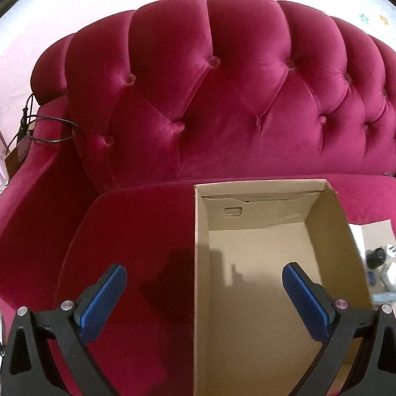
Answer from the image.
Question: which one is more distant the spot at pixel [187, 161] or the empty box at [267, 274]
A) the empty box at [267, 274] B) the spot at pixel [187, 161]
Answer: B

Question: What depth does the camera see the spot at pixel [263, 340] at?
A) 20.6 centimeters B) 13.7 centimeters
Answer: A

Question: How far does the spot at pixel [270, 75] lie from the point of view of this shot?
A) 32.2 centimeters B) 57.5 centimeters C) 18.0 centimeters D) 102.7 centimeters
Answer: A

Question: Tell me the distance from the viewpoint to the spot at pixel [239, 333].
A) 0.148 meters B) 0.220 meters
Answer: B

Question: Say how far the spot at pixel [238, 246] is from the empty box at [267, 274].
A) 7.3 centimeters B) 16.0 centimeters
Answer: A

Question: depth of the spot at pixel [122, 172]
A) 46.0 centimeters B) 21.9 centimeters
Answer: A

